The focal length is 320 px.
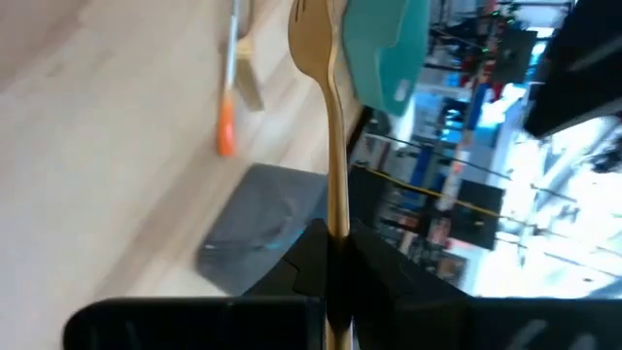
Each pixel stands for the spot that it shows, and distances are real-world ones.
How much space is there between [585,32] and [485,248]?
3.041 metres

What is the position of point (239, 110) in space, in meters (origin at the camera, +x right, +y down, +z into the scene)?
(-0.061, -0.059, 0.279)

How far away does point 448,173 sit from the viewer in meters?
3.640

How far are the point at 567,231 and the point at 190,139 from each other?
12.609 ft

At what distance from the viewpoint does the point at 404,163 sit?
4447mm

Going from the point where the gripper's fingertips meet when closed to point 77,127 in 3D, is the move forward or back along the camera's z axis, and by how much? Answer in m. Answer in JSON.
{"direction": "forward", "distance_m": 0.056}

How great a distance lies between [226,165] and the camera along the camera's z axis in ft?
0.929

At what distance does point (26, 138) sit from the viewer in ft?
0.482

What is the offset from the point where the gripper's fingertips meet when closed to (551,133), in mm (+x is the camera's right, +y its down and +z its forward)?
(87, -36, 17)

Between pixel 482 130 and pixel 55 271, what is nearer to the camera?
pixel 55 271

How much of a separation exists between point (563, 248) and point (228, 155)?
12.358ft

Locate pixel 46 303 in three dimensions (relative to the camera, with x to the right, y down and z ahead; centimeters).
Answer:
(-14.7, 7.1, 17.5)

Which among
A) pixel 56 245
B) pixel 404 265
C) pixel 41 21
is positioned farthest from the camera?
pixel 56 245

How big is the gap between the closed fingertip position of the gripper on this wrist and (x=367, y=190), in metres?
2.327

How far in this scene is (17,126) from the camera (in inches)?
5.61

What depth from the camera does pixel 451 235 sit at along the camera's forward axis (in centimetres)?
283.0

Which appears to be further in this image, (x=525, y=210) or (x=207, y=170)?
(x=525, y=210)

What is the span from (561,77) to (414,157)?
4.485 m

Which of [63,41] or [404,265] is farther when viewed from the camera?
[63,41]

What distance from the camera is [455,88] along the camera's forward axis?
14.143ft

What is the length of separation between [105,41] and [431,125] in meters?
4.679

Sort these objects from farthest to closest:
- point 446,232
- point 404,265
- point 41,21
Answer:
1. point 446,232
2. point 41,21
3. point 404,265

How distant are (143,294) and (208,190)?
93 mm

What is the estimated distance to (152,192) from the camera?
0.719ft

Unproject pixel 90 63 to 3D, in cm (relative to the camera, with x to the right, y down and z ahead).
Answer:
(-11.3, -5.9, 16.2)

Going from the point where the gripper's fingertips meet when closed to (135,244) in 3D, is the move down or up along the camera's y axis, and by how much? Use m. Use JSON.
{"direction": "down", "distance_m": 0.028}

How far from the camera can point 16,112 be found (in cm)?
14.1
